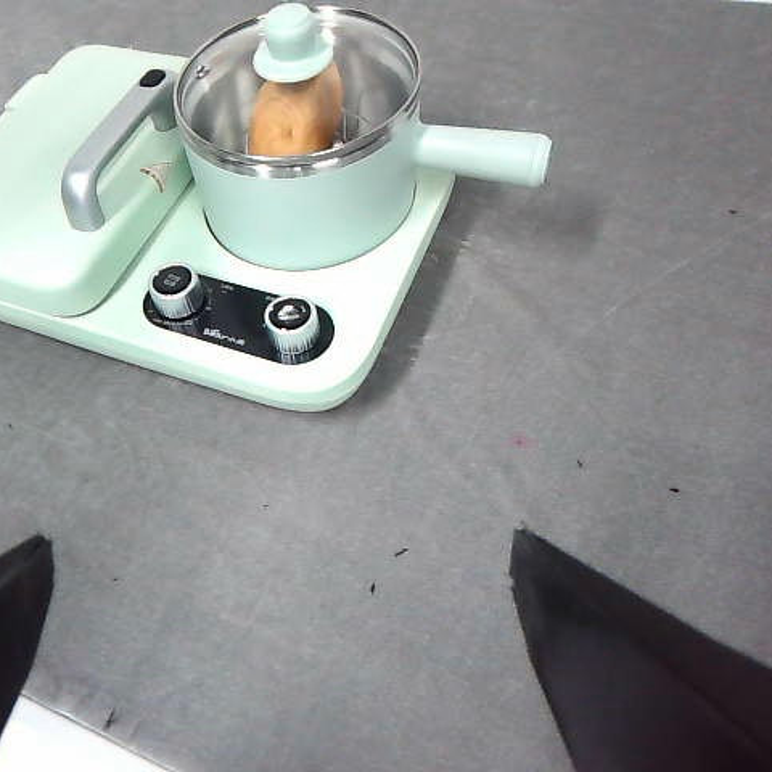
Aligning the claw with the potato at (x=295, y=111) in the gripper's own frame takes 8 mm right and 66 mm up.
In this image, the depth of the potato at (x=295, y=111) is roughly 454 mm.
